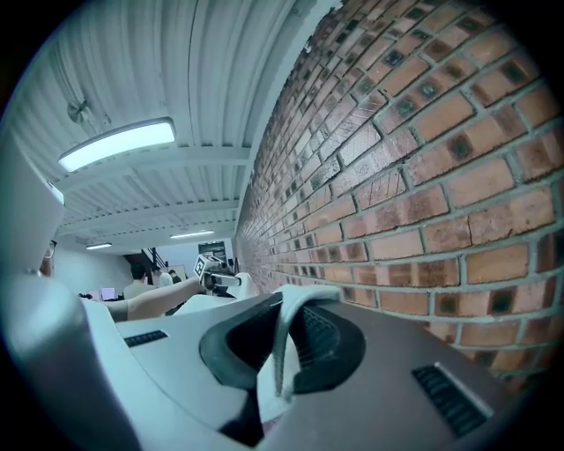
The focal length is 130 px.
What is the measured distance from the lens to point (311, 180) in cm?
44.4

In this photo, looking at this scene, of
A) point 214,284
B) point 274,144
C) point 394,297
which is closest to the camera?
point 394,297

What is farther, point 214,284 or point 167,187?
point 167,187

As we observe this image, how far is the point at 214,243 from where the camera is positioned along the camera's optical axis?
547.0cm

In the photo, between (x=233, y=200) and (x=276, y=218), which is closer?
(x=276, y=218)

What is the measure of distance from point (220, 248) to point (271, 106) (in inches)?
231.54

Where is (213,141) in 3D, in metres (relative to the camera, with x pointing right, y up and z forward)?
(-0.781, 0.937, 1.204)

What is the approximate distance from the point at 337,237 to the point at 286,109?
0.631m

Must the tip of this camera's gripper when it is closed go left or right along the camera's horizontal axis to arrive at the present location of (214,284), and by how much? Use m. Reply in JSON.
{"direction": "left", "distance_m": 0.200}

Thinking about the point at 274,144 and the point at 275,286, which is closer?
the point at 274,144

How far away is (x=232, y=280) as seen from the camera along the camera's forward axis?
0.341 metres

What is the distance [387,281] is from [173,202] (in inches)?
119.79

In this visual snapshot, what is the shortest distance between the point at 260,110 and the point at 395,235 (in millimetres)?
1418

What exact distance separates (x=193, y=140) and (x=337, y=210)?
1.591 m

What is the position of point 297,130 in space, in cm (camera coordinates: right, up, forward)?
(4.8, 39.2, 47.1)

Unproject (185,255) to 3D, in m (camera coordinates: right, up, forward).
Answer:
(-4.620, -1.282, 5.265)

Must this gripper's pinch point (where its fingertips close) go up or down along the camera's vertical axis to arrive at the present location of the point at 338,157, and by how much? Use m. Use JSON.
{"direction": "up", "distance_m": 0.243}

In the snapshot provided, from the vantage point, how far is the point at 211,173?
1686 mm

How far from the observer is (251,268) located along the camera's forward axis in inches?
74.22

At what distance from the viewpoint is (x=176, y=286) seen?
1.115 feet

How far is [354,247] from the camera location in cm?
31.6

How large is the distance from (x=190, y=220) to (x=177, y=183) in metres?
1.769

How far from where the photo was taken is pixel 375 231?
0.853 feet

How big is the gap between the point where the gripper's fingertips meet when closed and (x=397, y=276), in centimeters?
26.5

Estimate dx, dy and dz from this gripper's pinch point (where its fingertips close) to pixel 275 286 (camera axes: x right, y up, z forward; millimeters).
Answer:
(-69, -391, 839)

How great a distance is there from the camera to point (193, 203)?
2362mm

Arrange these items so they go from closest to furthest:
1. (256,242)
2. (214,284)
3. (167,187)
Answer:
(214,284), (256,242), (167,187)
